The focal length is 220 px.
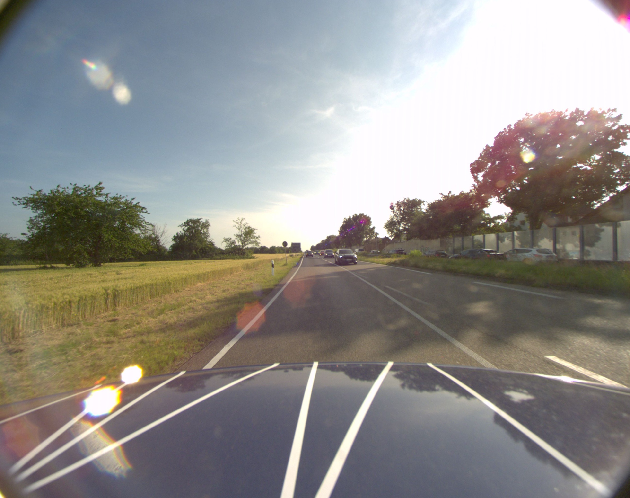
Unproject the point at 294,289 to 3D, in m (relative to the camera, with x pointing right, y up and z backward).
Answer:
(-0.94, -1.64, -9.48)

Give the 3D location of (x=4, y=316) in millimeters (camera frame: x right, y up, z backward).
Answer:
(-6464, -1358, -4596)

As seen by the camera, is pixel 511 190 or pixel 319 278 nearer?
pixel 319 278

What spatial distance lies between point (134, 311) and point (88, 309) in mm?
1069

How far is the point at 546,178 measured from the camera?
69.8 ft

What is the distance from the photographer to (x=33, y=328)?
4.98 meters

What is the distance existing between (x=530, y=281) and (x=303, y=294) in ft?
27.1

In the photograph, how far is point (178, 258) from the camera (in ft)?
124

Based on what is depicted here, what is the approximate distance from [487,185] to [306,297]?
95.0ft

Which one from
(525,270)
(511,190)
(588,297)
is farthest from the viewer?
(511,190)

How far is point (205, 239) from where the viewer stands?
40649 millimetres

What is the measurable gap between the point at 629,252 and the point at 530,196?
20631mm

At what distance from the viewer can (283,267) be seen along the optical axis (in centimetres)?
2013

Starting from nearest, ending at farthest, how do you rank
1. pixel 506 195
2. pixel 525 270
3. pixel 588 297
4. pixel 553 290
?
1. pixel 588 297
2. pixel 553 290
3. pixel 525 270
4. pixel 506 195

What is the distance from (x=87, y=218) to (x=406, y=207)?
2326 inches

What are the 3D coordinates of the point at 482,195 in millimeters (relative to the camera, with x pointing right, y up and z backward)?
(20760, 7005, -27705)

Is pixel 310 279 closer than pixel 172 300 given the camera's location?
No

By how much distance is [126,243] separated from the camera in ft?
78.3

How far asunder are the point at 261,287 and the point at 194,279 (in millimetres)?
3968

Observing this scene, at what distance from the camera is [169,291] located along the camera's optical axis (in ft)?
31.1

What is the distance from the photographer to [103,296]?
6920 mm

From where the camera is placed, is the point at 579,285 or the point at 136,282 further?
the point at 136,282

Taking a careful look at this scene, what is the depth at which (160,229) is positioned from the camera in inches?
1536
